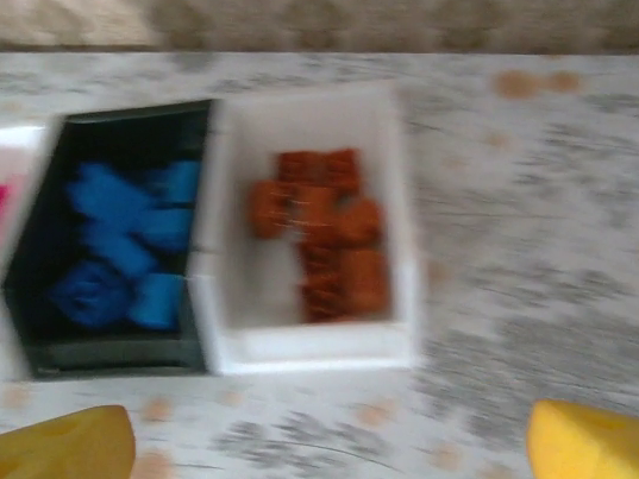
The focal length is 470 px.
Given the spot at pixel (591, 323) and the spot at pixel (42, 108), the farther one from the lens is the spot at pixel (42, 108).
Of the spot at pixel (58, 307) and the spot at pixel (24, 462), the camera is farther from the spot at pixel (58, 307).
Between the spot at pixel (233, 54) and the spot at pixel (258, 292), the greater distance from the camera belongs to the spot at pixel (233, 54).
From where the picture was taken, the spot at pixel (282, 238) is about 13.6 in away.
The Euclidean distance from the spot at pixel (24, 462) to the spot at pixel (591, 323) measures 12.2 in.
